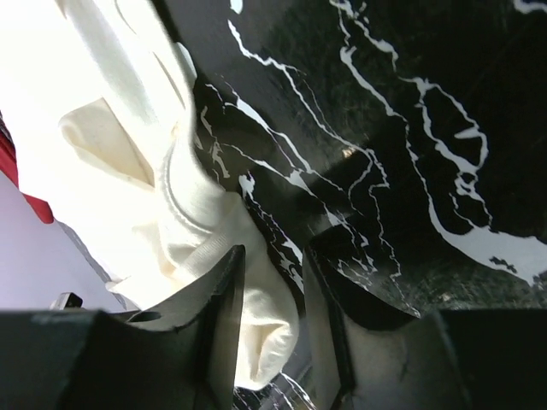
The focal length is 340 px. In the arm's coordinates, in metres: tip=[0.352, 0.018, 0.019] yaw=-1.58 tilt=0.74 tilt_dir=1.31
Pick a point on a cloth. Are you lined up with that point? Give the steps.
Cloth: at (126, 183)
Spot straight below the gripper: (289, 238)
Gap right in the image ~ -0.109 m
Gap up in the image ~ -0.008 m (as if seen from straight overhead; perspective puts the point's pixel above the landing spot)
Image right, in the arm's axes = (cos(yaw), sin(yaw)) = (cos(-1.58), sin(-1.58)) = (-0.009, -1.000)
Image up, in the arm's axes = (-sin(yaw), cos(yaw)) = (1.000, -0.009)
Move = gap right * image right + gap up * image up = -0.109 * (-0.009, -1.000) + (-0.008) * (1.000, -0.009) = (-0.007, 0.109) m
Goal = tip + move = (0.352, 0.018) + (-0.007, 0.109) = (0.345, 0.127) m
Length of the move = sqrt((-0.007)**2 + 0.109**2) = 0.109 m
Lined up (within 0.02 m)? 0.109 >= 0.02, so no
